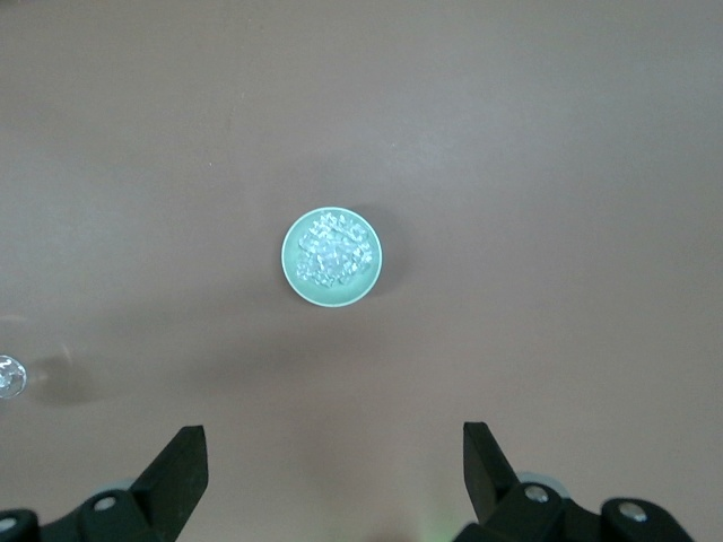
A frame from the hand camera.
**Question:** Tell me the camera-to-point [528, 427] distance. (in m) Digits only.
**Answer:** 0.665

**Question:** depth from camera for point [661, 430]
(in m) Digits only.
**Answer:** 0.660

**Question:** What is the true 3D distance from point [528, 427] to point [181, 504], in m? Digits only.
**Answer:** 0.639

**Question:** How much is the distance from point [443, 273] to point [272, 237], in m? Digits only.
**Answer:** 0.252

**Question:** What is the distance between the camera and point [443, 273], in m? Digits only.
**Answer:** 0.633

